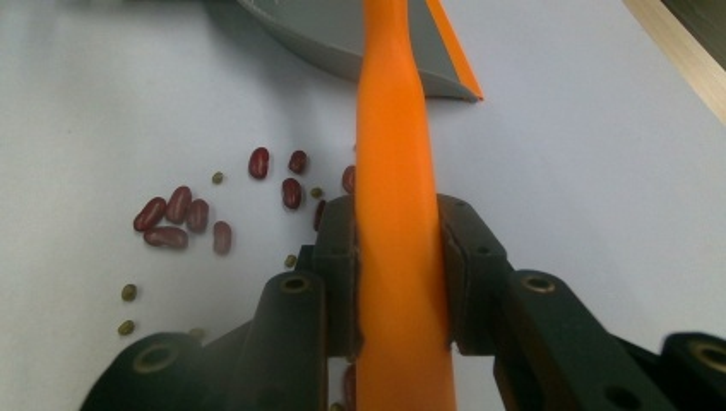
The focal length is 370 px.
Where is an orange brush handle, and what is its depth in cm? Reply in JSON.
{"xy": [404, 367], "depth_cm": 7.5}
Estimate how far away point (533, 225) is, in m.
0.185
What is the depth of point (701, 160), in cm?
23.3
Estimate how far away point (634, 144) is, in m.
0.230
